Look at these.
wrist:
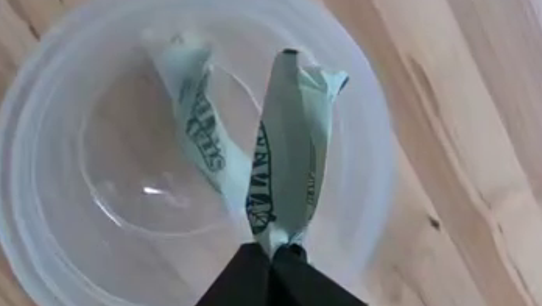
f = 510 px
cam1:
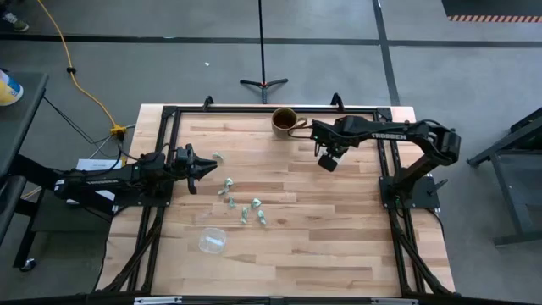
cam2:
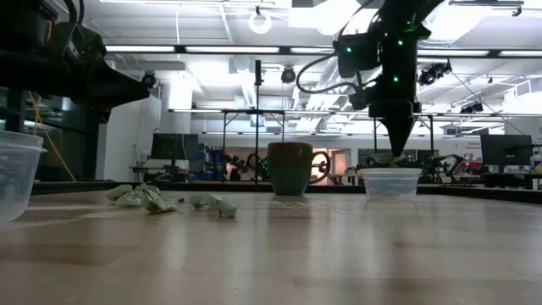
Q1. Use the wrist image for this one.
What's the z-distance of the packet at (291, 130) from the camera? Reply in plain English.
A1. I'd estimate 10.7 centimeters.

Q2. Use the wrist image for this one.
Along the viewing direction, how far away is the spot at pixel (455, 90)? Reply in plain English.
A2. Maybe 21.2 centimeters.

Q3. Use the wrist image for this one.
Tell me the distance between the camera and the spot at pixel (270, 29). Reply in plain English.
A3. 18.3 centimeters, roughly.

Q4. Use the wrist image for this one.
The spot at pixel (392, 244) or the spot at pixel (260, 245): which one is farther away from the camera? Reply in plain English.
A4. My answer is the spot at pixel (392, 244).

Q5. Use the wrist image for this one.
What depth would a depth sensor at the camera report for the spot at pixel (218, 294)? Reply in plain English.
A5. Estimated at 7.9 centimeters.

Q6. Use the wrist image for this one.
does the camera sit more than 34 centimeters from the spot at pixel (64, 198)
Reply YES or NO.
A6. NO

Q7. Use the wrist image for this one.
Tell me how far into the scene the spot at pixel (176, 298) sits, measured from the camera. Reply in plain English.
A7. Depth: 18.5 centimeters.

